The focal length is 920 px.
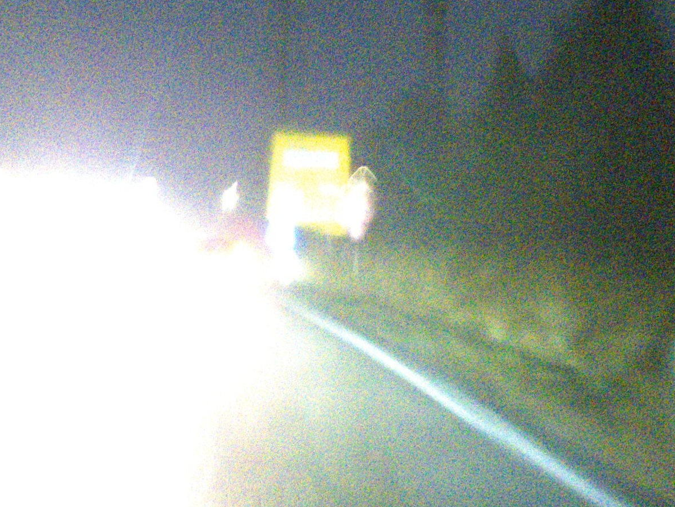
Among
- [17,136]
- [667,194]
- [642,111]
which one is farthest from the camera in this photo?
[17,136]

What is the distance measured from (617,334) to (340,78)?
91.5 ft

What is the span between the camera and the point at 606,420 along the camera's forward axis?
805cm

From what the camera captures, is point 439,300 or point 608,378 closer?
point 608,378

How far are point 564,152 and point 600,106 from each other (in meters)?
1.86

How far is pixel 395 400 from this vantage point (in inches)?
351

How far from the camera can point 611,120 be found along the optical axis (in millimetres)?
21175

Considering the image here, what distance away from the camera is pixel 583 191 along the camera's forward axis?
70.8 ft

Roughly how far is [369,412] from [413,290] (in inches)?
694

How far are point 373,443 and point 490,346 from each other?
22.7 ft

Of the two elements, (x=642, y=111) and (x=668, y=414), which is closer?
(x=668, y=414)

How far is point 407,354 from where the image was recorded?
12.2m

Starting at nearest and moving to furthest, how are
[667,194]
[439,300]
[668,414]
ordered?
1. [668,414]
2. [667,194]
3. [439,300]

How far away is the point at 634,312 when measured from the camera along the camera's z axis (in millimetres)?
14906

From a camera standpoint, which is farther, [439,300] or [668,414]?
[439,300]

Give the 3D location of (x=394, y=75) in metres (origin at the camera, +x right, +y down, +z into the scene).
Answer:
(2.47, -7.45, 40.50)

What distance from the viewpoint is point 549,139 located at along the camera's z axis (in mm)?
22028

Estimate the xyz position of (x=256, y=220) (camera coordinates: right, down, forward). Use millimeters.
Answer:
(-3591, -1372, 40634)

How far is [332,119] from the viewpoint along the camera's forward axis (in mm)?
40938

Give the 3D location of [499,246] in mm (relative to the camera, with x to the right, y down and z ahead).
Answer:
(4320, -184, 25014)

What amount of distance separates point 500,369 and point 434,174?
21.2 meters

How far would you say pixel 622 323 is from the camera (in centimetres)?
1352

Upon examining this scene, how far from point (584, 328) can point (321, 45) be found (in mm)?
27027
